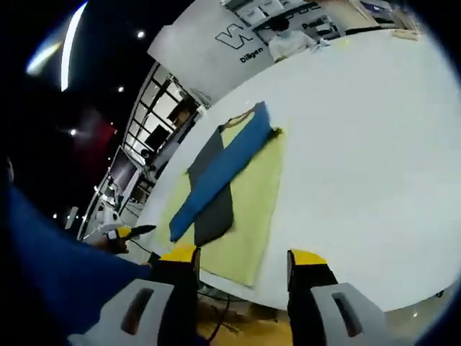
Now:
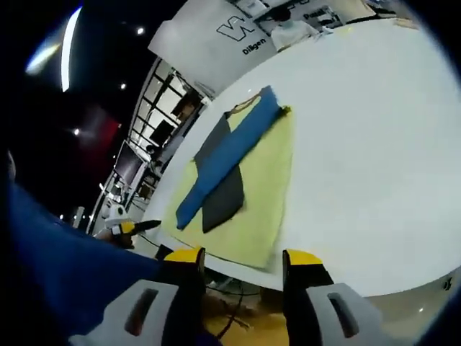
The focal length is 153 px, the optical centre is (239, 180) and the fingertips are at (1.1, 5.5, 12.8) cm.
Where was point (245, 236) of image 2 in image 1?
[235, 255]
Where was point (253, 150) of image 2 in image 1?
[243, 171]
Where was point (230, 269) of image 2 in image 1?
[221, 284]
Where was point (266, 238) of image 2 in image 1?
[254, 258]
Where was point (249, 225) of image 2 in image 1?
[238, 244]
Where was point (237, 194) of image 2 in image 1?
[227, 213]
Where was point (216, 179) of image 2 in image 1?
[208, 196]
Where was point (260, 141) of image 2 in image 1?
[251, 162]
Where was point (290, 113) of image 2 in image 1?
[281, 135]
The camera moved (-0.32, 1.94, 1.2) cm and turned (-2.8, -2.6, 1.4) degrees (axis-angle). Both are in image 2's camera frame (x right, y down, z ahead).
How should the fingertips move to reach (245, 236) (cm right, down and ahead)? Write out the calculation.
In image 1: (235, 255)
Lens distortion: too large to triangulate
Depth: about 16.3 cm
Right of the camera: about 0.7 cm
Down from the camera: about 6.3 cm
From the fingertips = (right, down, depth) - fingertips = (0.7, 6.3, 16.3) - (1.1, 5.5, 12.8) = (-0.4, 0.8, 3.5) cm
Between the fingers? no
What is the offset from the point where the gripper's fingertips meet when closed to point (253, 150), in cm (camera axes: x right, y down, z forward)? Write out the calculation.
In image 1: (243, 171)
Lens distortion: small
Without the rotation = (243, 171) rotated by (2.8, 2.6, -1.4) degrees = (250, 163)
Disparity in y = 163 - 150 = 13 px
Pixels from centre = 163 - 180 = -17 px
Depth = (focal length * move down - pixels from centre * move ahead) / disparity = (153 * 1.94 - (-17) * 1.2) / 13 = (296.82 - (-20.4)) / 13 = 317.22 / 13 = 24.4 cm
Right of the camera: about 2.2 cm
Down from the camera: about -5.0 cm
From the fingertips = (right, down, depth) - fingertips = (2.2, -5.0, 24.4) - (1.1, 5.5, 12.8) = (1.1, -10.5, 11.6) cm
Between the fingers? no
